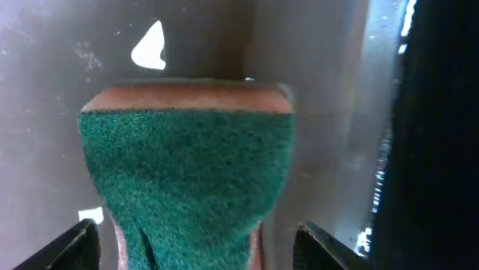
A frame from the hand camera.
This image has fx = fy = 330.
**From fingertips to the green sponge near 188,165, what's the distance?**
1.0 inches.

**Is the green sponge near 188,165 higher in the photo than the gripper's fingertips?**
Yes.

